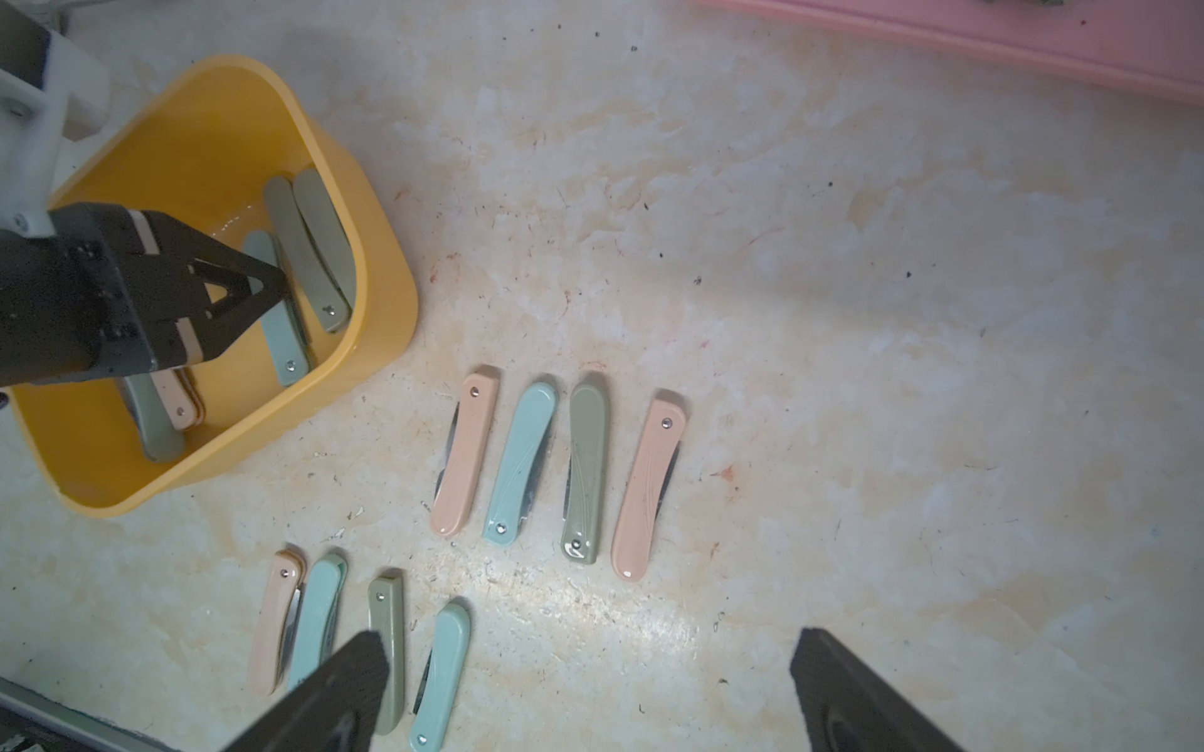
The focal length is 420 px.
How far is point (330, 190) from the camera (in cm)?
20.4
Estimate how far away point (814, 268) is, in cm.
22.7
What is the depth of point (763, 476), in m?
0.236
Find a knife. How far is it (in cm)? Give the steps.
Position in the image: (524, 450)
Edges: (499, 545), (543, 382)
Size in pixels = √((543 - 499)² + (545 - 382)²) = 169 px
Real size ≈ 9.7 cm
Depth = focal length × real size / size in pixels = 420 × 9.7 / 169 = 24.1 cm
